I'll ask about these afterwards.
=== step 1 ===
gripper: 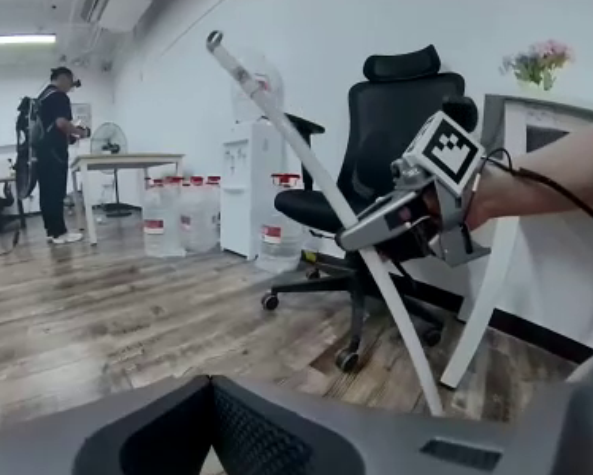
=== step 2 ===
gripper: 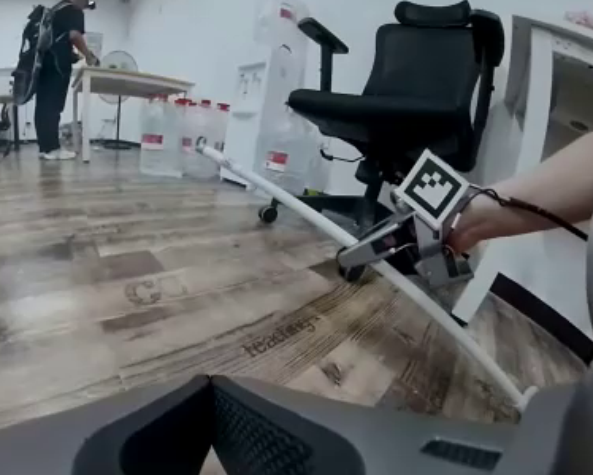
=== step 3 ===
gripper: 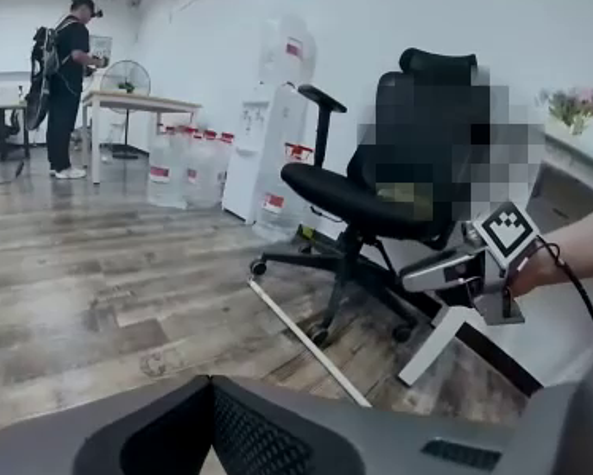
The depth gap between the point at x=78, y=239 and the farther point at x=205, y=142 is 76 centimeters.
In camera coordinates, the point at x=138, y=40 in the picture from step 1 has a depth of 274 centimeters.
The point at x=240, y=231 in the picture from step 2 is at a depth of 73 centimeters.
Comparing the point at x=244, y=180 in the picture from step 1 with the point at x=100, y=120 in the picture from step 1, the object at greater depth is the point at x=100, y=120 in the picture from step 1.
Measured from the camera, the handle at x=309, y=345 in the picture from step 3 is 72 centimeters away.
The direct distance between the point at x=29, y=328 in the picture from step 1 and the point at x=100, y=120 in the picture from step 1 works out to 541 centimeters.
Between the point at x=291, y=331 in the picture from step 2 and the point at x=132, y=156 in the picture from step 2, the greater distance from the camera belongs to the point at x=132, y=156 in the picture from step 2.
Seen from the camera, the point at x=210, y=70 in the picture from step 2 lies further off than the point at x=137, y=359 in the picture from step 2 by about 176 centimeters.
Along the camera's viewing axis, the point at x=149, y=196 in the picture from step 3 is 143 centimeters out.
